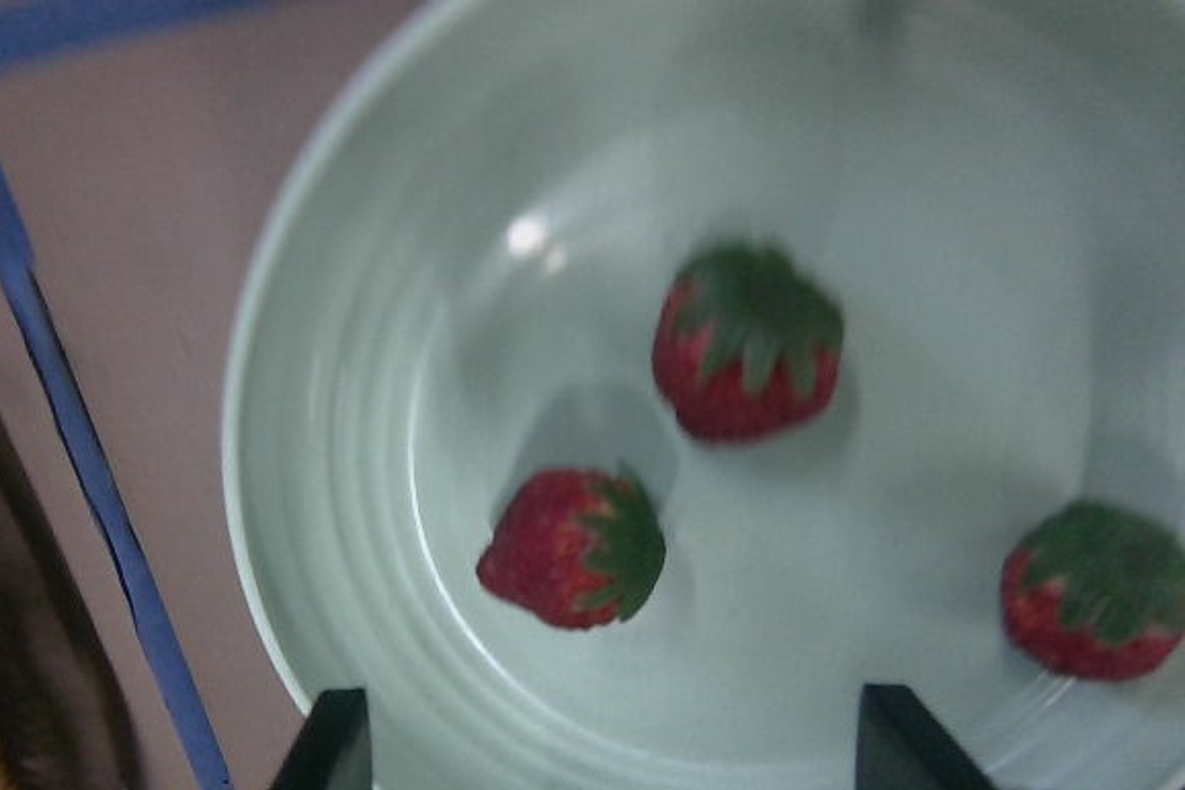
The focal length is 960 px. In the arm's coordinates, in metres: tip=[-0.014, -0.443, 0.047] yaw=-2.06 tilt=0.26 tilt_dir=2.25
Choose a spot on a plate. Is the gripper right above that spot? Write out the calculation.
Plate: at (968, 165)
Going straight down, the gripper lands at: (623, 614)
Offset right in the picture ~ 0.053 m
Offset up in the picture ~ 0.083 m
Picture right, in the arm's axes = (cos(yaw), sin(yaw)) = (cos(-2.06), sin(-2.06)) = (-0.470, -0.883)
Picture up, in the arm's axes = (-sin(yaw), cos(yaw)) = (0.883, -0.470)
Move = offset right * picture right + offset up * picture up = 0.053 * (-0.470, -0.883) + 0.083 * (0.883, -0.470) = (0.048, -0.086) m
New position = tip + move = (-0.014, -0.443) + (0.048, -0.086) = (0.034, -0.529) m
Length of the move = sqrt(0.048**2 + (-0.086)**2) = 0.098 m
Lined up (within 0.02 m)? 0.098 >= 0.02, so no
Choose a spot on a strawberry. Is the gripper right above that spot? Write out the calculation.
Strawberry: at (577, 553)
Going straight down, the gripper lands at: (623, 614)
Offset right in the picture ~ -0.009 m
Offset up in the picture ~ 0.015 m
Picture right, in the arm's axes = (cos(yaw), sin(yaw)) = (cos(-2.06), sin(-2.06)) = (-0.470, -0.883)
Picture up, in the arm's axes = (-sin(yaw), cos(yaw)) = (0.883, -0.470)
Move = offset right * picture right + offset up * picture up = -0.009 * (-0.470, -0.883) + 0.015 * (0.883, -0.470) = (0.017, 0.001) m
New position = tip + move = (-0.014, -0.443) + (0.017, 0.001) = (0.003, -0.442) m
Length of the move = sqrt(0.017**2 + 0.001**2) = 0.017 m
Lined up (within 0.02 m)? 0.017 < 0.02, so yes
